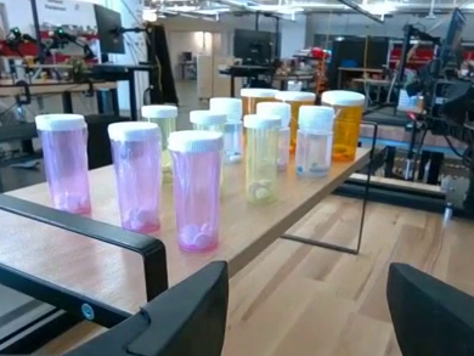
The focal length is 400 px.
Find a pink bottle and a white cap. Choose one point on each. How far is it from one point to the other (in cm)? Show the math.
Pink bottle: pixel (135, 136), depth ≈ 21.1 cm
White cap: pixel (192, 141), depth ≈ 19.5 cm
Gap across the image ≈ 3.5 cm
Depth gap = 21.1 − 19.5 = 1.6 cm
Straight-line distance = √(gap across the image² + depth gap²) = √(3.5² + 1.6²) = 3.8 cm
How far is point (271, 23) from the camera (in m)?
4.48
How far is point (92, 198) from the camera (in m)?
0.28
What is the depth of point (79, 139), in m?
0.24
